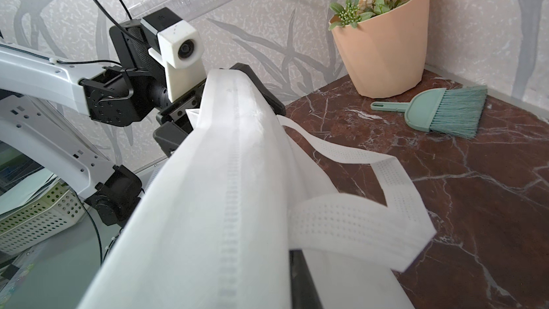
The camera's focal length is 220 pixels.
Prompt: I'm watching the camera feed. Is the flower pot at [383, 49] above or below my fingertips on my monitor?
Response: above

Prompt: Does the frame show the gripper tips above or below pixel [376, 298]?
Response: above

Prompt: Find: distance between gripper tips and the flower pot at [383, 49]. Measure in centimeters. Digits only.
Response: 44.3

